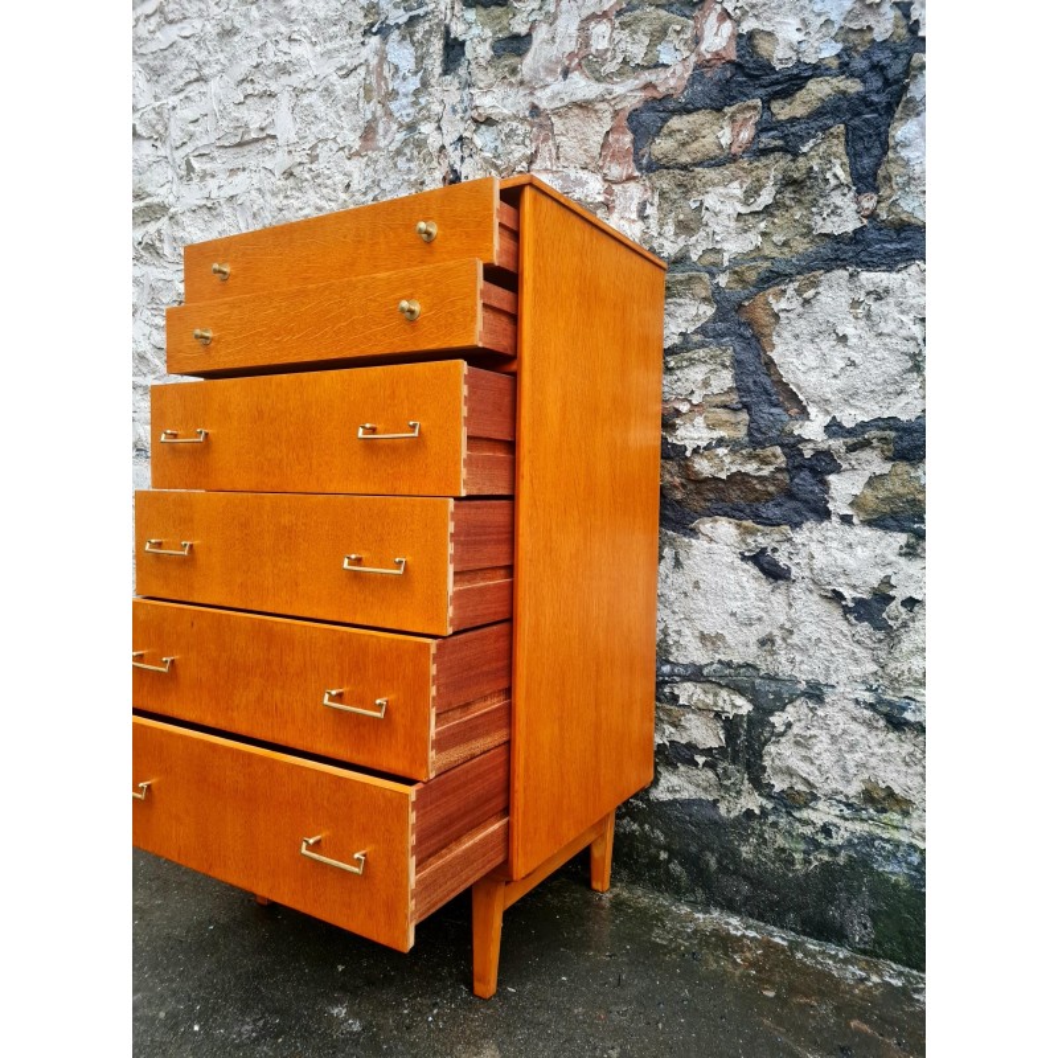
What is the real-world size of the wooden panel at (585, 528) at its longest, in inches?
Looks like 40.0 inches.

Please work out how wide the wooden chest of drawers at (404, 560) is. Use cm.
Approximately 79.8 centimeters.

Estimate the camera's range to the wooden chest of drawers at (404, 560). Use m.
I'd say 1.685 meters.

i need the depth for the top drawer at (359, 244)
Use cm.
Around 180.9 centimeters.

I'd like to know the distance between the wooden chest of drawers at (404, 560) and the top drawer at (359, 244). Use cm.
roughly 50.6 centimeters

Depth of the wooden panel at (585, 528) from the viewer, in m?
I'd say 1.937 meters.

